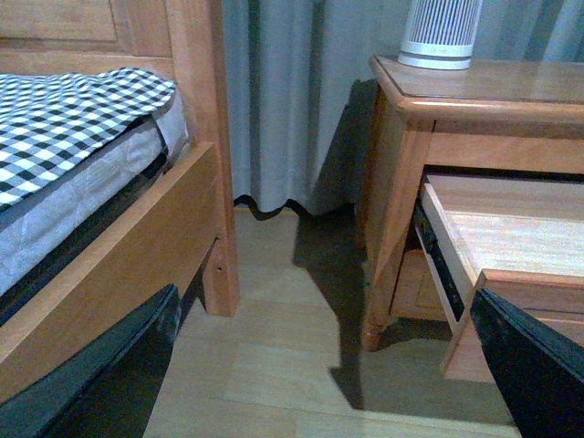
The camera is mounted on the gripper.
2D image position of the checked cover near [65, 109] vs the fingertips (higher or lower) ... higher
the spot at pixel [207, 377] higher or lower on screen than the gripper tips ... lower
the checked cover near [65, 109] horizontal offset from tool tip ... left by 23 cm
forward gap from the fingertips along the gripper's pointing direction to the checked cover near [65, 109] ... 28 cm
